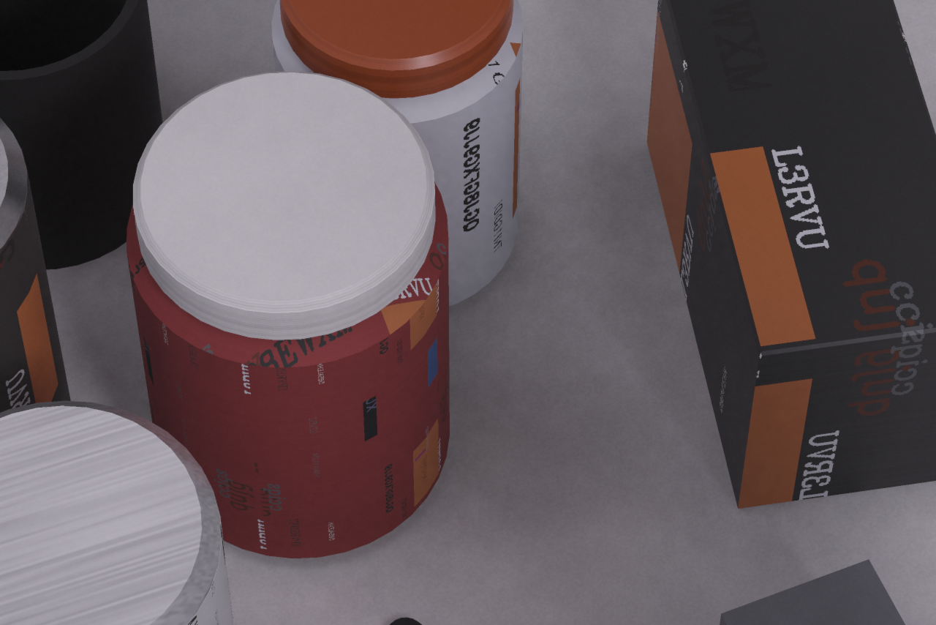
The z-distance from the camera to the jar located at (295,307) is 28.4 inches.
As far as I can tell, pixel (906,372) is 30.7 inches from the camera.
From where the picture was taken, pixel (654,158) is about 34.8 inches away.
